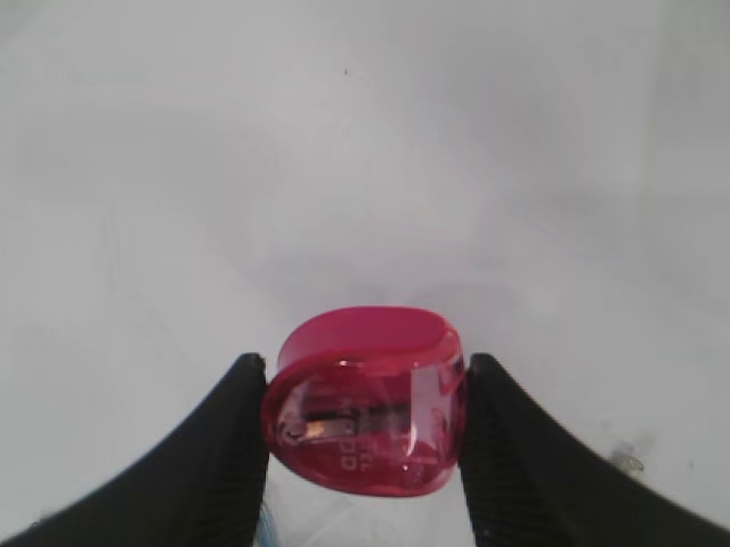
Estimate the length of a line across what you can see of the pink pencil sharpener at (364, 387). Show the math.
Physical size ~ 3.7 cm
Endpoints: (359, 494), (368, 306)
Size in the image = sqrt((368 - 359)**2 + (494 - 306)**2) = 188 px
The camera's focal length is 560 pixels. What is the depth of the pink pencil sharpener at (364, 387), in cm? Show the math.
Distance = focal length * physical size / size in the image = 560 * 3.7 / 188 = 11.0 cm
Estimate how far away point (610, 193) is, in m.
0.17
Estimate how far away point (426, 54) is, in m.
0.16
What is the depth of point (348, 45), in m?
0.17
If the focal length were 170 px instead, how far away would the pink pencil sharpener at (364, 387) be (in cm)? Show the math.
Distance = focal length * physical size / size in the image = 170 * 3.7 / 188 = 3.3 cm
